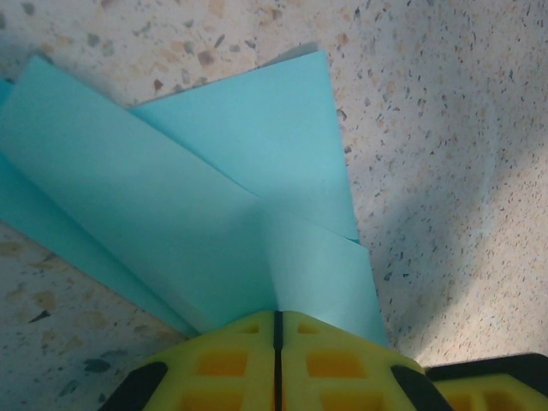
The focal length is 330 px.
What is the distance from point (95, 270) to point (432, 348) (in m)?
0.159

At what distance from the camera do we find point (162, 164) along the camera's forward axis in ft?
0.216

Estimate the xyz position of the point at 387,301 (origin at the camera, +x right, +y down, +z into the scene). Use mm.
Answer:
(44, 37, 128)

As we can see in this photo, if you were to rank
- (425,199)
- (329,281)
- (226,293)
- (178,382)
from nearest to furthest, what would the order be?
(178,382) < (226,293) < (329,281) < (425,199)

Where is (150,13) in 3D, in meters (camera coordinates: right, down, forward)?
(-0.023, -0.035, 0.061)

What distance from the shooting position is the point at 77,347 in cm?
6.5

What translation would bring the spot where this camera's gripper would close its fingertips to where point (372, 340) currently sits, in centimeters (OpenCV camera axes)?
(3.6, 1.7, 3.1)

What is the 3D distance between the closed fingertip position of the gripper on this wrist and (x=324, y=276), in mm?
21

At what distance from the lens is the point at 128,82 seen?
61mm

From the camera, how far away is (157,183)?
0.066 metres

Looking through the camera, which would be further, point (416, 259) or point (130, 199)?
point (416, 259)

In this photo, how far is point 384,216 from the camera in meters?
0.115

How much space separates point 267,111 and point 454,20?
0.086 metres

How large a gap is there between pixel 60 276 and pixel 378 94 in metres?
0.094

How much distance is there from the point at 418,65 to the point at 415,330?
0.110 m

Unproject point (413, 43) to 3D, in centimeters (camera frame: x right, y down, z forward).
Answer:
(4.5, -5.2, 10.6)

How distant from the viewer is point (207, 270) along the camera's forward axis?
3.00 inches

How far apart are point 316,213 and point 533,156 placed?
16.6 cm

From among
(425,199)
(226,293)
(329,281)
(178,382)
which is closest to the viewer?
(178,382)

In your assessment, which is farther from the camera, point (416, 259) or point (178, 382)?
point (416, 259)

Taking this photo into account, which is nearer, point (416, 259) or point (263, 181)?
point (263, 181)

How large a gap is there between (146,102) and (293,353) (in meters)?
0.057

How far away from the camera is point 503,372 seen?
0.336 feet

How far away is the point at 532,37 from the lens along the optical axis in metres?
0.155

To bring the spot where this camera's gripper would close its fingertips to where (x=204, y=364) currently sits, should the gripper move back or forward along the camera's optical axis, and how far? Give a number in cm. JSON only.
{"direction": "back", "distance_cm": 2.5}

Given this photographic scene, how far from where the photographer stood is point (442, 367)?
0.372ft

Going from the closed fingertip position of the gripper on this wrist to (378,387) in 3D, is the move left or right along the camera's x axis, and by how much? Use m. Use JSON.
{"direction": "right", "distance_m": 0.017}
